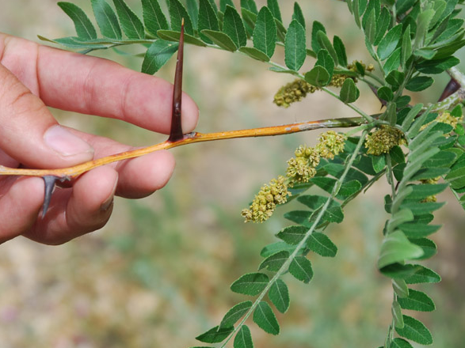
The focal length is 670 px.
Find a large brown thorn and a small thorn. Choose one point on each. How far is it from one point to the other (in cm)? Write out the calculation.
Large brown thorn: at (177, 92), depth ~ 17.3 cm
Small thorn: at (47, 192), depth ~ 17.4 cm
Gap in the image plane ~ 4.3 cm
Depth gap = 17.4 - 17.3 = 0.1 cm
Distance = sqrt(gap in the image plane**2 + depth gap**2) = sqrt(4.3**2 + 0.1**2) = 4.3 cm
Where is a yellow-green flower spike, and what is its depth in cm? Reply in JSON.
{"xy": [293, 175], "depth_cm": 18.0}
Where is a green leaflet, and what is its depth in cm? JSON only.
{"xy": [264, 32], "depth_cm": 17.9}
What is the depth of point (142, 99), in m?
0.235
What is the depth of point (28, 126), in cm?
19.8
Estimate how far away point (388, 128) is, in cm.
17.6
